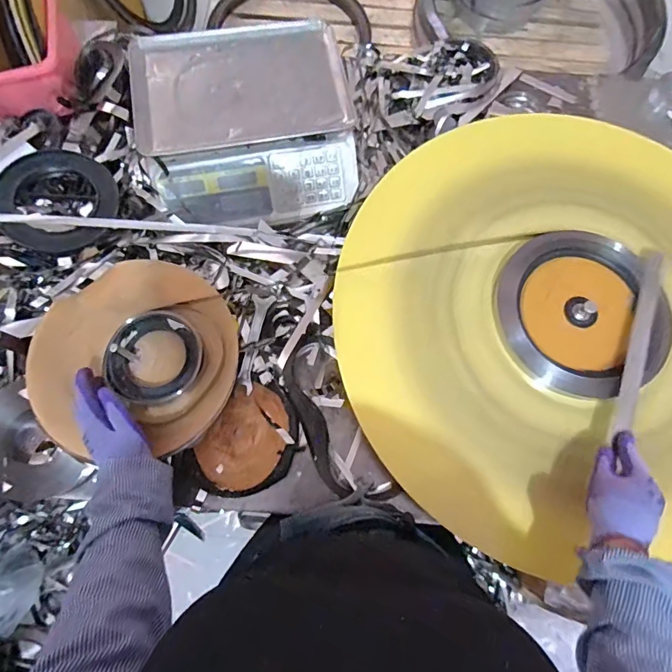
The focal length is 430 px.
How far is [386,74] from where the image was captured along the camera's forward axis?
838 millimetres

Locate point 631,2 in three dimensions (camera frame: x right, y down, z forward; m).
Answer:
(1.175, -1.325, 1.709)

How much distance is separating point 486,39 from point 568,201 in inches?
54.00

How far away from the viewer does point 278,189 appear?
70.9 centimetres

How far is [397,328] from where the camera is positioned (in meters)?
0.637

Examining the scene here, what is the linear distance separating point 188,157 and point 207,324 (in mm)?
267

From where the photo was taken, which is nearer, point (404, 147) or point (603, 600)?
point (603, 600)

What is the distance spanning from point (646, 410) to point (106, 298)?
82.6 cm

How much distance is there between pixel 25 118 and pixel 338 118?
0.540 meters

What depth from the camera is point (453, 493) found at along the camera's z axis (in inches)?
23.48

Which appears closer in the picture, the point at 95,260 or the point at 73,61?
the point at 95,260

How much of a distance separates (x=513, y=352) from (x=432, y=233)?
0.225 m

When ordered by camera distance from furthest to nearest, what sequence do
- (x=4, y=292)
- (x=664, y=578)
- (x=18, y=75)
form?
(x=18, y=75) → (x=4, y=292) → (x=664, y=578)

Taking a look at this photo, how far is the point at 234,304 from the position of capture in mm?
686

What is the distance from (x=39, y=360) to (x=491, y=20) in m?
1.949

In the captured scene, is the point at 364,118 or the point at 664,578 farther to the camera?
the point at 364,118

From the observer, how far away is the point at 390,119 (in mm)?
796

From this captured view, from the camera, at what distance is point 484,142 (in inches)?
29.38

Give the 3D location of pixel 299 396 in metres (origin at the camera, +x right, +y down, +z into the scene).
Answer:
(-0.057, 0.094, 0.671)

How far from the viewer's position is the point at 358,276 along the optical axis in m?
0.660

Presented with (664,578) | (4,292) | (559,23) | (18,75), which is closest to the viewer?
(664,578)

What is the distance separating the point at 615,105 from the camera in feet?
2.797

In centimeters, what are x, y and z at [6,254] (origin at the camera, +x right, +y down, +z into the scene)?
(-50.0, -12.3, 65.1)
